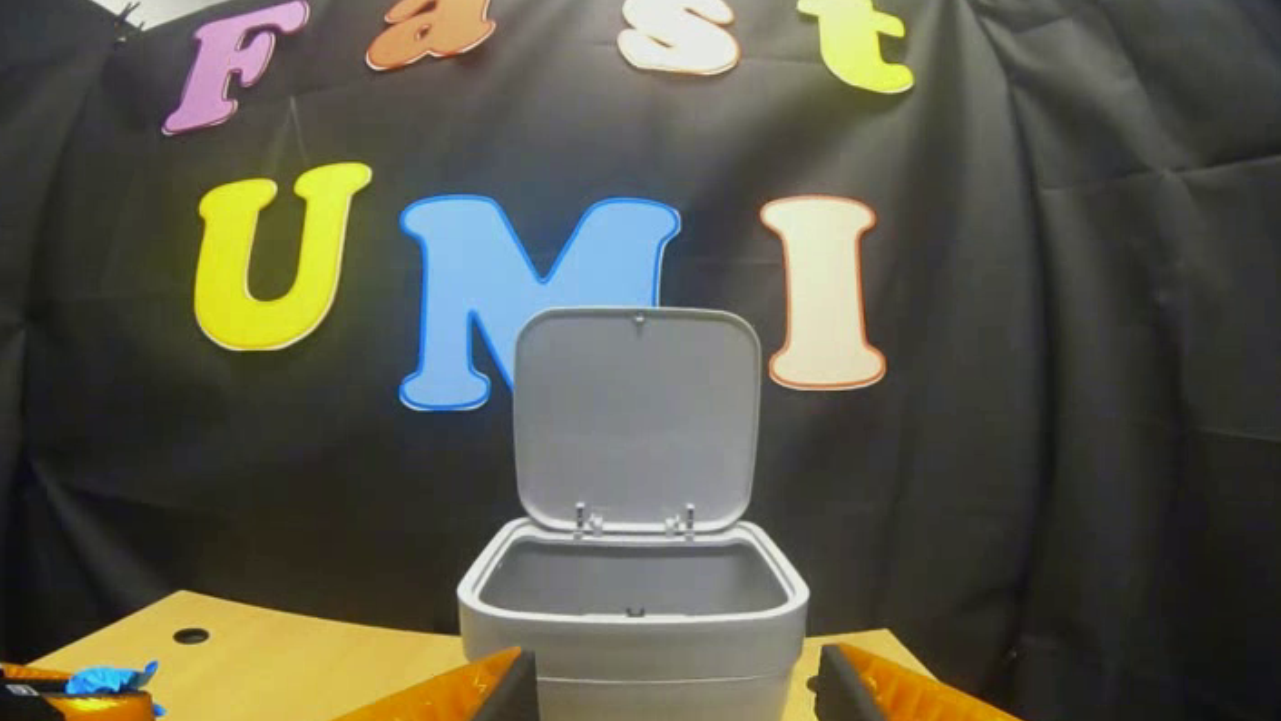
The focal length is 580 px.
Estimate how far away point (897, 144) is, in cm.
74.7
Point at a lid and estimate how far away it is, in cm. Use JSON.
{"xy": [634, 402], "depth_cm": 45.5}
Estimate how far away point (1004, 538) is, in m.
0.79
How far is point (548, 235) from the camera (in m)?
0.69
